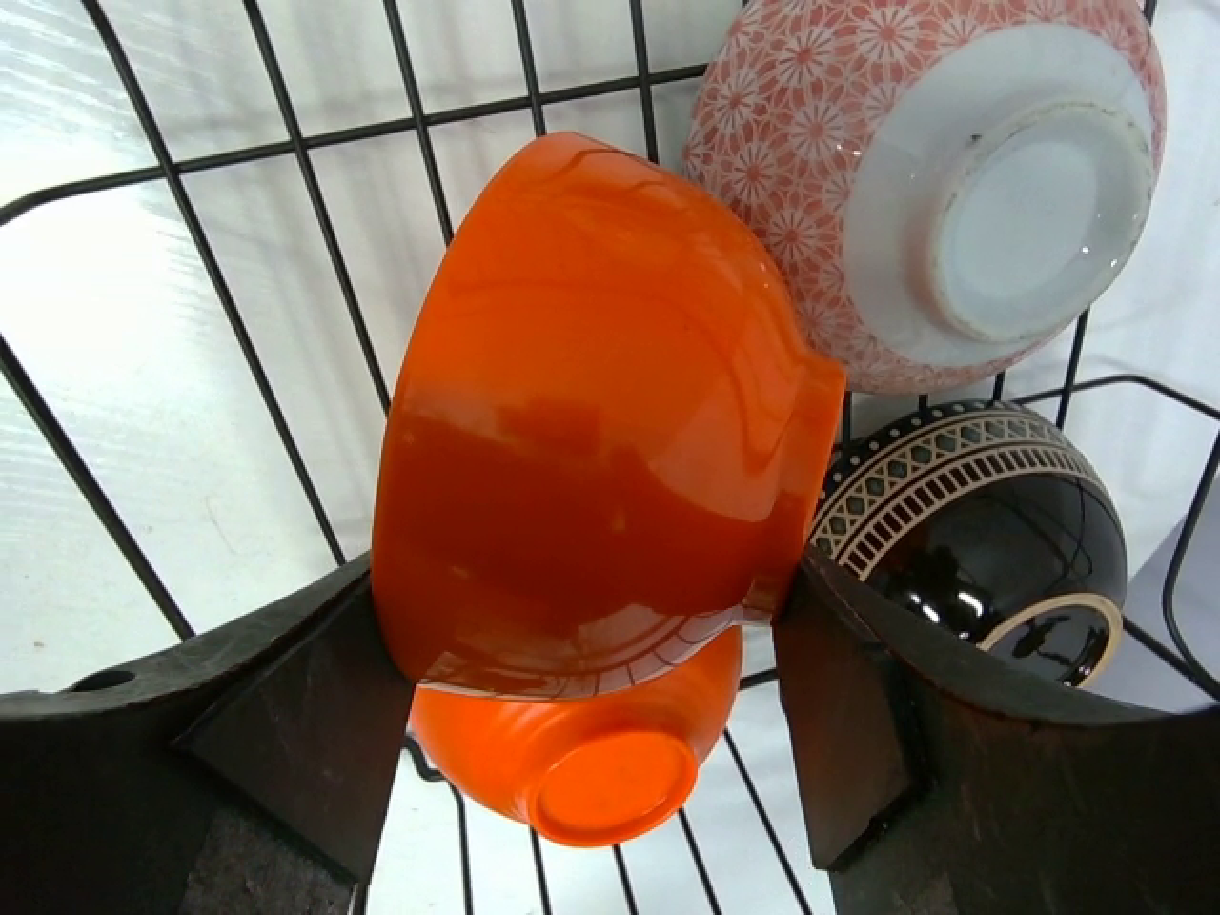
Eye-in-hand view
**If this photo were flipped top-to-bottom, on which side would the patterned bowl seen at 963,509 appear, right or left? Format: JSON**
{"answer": "right"}

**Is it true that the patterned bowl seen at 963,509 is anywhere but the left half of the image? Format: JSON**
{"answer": "yes"}

